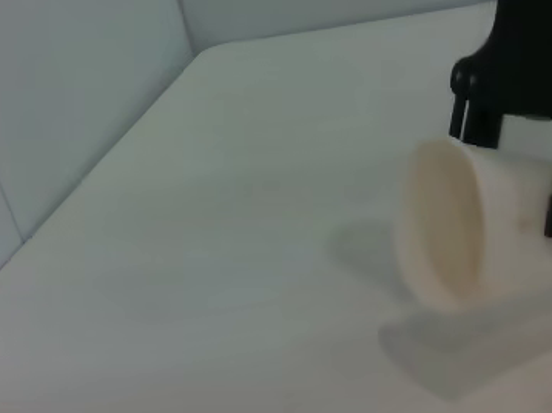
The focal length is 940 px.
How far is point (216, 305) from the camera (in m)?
0.55
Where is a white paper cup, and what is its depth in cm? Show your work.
Pixel: (474, 247)
Opposite edges: (491, 300), (525, 159)
Size in pixels = √((525 − 491)² + (300 − 159)²) = 145 px
Physical size ≈ 6.2 cm
Depth = focal length × physical size / size in pixels = 940 × 6.2 / 145 = 40.2 cm
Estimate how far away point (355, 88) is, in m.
0.78
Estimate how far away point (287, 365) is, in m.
0.48
